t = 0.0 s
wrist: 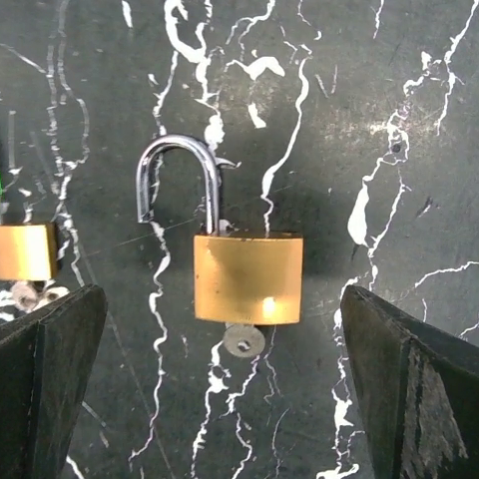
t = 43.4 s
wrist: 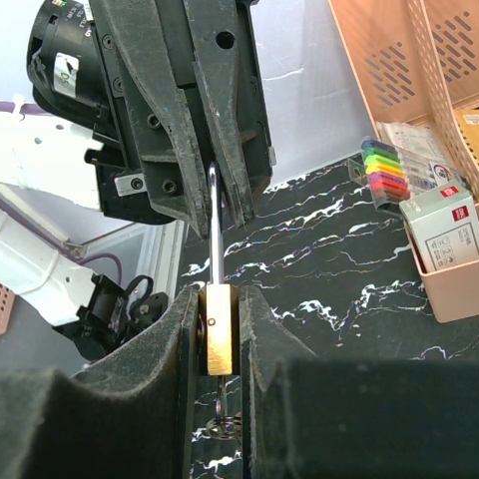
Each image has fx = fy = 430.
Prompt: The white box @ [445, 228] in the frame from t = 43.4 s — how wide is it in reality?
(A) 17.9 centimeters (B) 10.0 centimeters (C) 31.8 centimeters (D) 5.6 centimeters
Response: D

